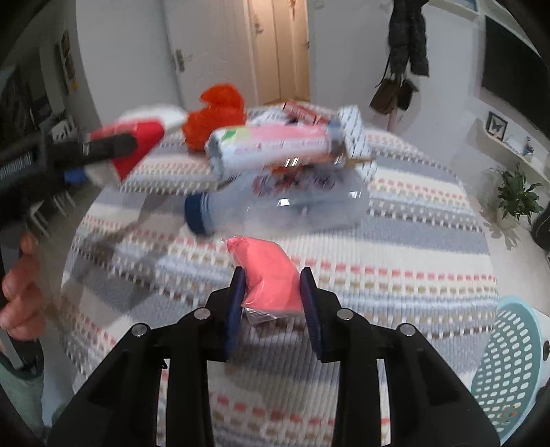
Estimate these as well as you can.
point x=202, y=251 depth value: 0.188 meters
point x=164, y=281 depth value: 0.169 meters
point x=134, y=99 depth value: 1.020 meters
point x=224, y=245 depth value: 0.191 meters
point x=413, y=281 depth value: 0.150 meters
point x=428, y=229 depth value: 0.182 meters
